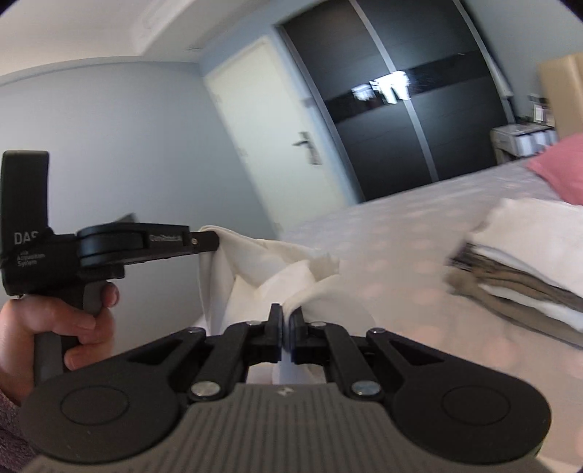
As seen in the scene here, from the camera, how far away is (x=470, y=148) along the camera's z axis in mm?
2007

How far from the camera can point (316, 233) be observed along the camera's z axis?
156.2 cm

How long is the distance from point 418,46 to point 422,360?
9.034ft

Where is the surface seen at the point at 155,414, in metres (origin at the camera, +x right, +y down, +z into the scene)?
(-0.027, 0.035, 0.043)

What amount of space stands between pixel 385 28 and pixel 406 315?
254.3 cm

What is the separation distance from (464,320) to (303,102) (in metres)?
2.50

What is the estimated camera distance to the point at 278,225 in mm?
3252

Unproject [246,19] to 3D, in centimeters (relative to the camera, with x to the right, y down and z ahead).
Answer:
(-41.8, -229.0, 205.2)

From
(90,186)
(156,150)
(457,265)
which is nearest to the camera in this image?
(457,265)

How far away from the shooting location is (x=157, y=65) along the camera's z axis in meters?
2.08

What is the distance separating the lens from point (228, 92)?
2650 mm

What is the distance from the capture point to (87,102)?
146.3cm

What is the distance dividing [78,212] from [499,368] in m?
2.09

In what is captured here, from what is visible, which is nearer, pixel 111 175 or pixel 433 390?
pixel 433 390

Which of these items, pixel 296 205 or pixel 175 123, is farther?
pixel 296 205

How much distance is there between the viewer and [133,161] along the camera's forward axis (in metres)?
1.80

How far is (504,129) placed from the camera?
4.676ft

